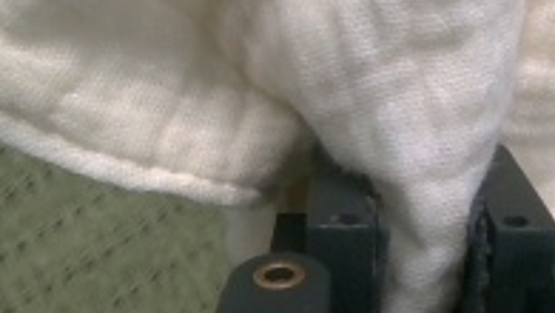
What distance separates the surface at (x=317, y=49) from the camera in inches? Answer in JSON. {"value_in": 3.5}
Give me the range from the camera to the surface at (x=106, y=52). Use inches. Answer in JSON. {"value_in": 4.0}
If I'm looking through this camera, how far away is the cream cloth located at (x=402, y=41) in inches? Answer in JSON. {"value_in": 3.3}
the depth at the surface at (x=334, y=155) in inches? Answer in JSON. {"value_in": 3.8}
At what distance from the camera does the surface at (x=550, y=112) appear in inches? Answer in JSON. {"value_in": 4.2}
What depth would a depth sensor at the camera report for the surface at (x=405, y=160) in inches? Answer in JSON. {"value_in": 3.4}
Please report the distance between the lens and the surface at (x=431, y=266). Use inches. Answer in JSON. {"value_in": 3.6}
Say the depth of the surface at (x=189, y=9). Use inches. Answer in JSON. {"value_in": 3.9}
